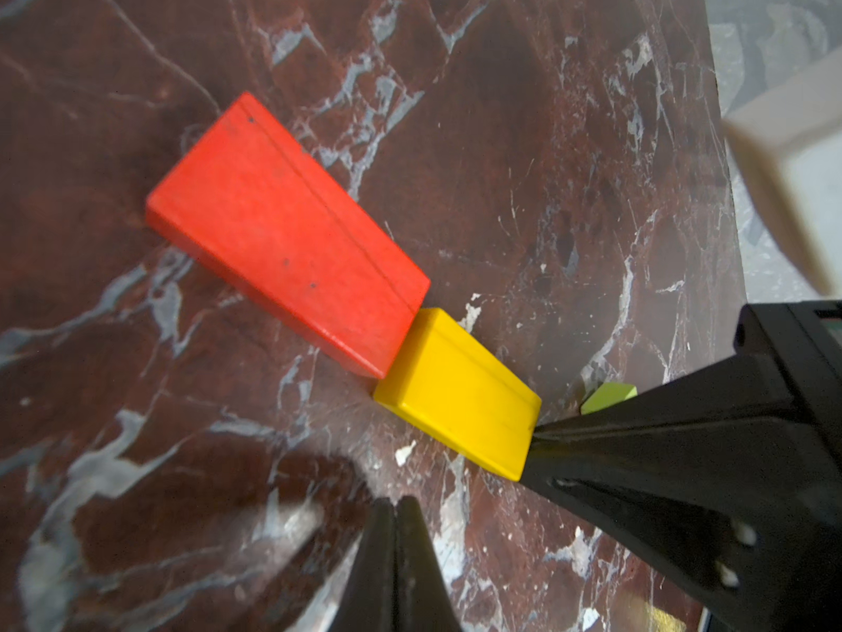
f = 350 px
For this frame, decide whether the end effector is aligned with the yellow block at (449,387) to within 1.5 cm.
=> no
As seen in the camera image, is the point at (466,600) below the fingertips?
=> Yes.
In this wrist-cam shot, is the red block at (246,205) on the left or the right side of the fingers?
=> Looks like left.
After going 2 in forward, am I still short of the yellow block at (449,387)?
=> no
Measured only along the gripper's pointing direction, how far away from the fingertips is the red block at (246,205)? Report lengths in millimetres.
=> 9 mm forward.
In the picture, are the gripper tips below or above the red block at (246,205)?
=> In the picture, the gripper tips are below the red block at (246,205).
